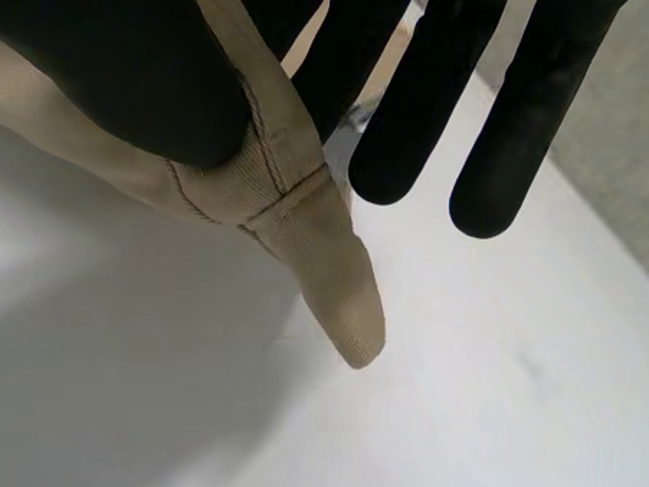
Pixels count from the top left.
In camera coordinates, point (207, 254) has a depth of 9.2 inches.
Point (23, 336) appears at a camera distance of 6.6 inches.
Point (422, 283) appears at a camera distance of 12.9 inches.
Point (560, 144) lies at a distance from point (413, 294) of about 17.6 inches.
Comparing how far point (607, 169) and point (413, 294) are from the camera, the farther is point (607, 169).
